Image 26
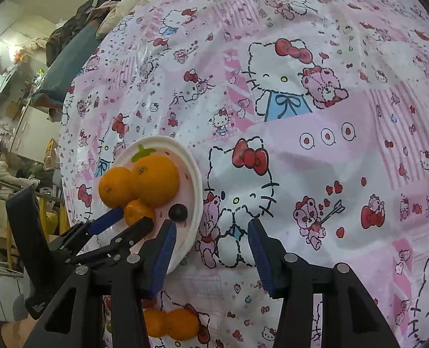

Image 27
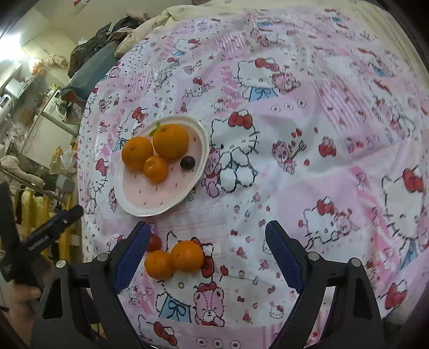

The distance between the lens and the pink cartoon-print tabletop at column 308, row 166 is 19.1cm.
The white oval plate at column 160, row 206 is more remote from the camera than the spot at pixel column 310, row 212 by 7.6cm.
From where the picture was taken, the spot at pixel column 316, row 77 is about 19.6cm away.
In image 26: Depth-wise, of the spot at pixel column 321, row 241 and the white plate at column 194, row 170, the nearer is the spot at pixel column 321, row 241.
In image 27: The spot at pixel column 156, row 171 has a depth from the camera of 25.6cm.
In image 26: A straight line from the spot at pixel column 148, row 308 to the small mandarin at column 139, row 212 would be 14.1cm long.
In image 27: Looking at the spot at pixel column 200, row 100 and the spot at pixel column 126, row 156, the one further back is the spot at pixel column 200, row 100.
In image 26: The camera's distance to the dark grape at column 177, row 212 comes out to 20.8cm.
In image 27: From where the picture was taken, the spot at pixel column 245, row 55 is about 30.0cm away.
